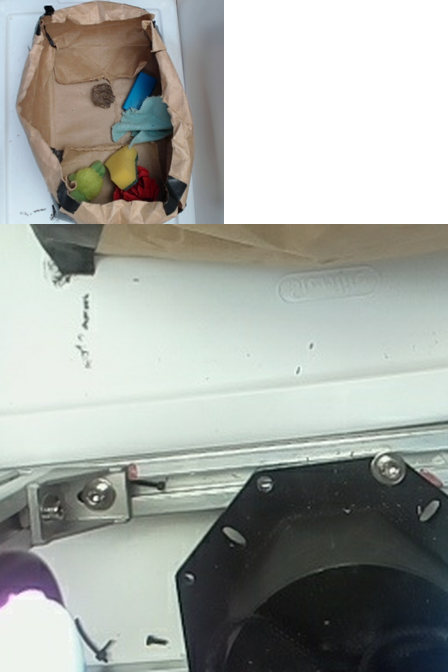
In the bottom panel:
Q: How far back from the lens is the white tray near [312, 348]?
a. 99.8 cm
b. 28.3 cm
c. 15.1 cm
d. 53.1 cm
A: b
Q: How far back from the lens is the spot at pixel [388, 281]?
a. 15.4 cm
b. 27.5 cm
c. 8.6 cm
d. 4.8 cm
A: b
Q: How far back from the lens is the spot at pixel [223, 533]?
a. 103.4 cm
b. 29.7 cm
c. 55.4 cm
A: b
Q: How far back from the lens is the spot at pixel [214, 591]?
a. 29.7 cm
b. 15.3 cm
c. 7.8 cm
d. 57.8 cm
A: a
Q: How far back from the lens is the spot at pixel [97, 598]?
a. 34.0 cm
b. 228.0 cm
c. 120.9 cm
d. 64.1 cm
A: a
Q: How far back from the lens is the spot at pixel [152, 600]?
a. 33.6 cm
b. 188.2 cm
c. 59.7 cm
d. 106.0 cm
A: a
